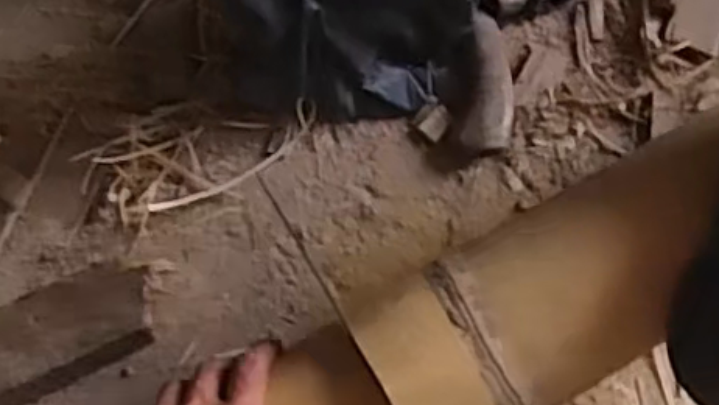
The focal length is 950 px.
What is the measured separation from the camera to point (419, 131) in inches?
28.04

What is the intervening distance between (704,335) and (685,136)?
0.14 meters

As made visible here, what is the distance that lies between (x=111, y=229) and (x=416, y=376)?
28.8 centimetres

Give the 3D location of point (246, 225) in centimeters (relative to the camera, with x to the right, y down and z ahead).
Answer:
(-8.2, 1.6, 70.1)

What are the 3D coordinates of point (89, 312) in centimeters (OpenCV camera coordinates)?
(-17.9, 7.3, 64.3)

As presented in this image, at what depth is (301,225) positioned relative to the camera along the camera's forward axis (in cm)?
69.7

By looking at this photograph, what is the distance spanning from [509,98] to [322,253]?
18.0 centimetres

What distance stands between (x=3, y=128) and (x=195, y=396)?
0.33 m

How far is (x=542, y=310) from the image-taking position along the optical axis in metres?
0.53

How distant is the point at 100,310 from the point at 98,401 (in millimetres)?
67

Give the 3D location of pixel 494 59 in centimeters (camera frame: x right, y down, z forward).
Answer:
(10.2, -10.8, 70.8)

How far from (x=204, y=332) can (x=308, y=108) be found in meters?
0.18

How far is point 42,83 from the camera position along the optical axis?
2.462 ft

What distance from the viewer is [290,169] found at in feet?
2.34

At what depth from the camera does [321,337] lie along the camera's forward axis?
0.54m

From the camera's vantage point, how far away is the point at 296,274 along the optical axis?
26.94 inches

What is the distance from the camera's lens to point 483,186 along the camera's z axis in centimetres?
69.6

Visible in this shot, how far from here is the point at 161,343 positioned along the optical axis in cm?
67.1
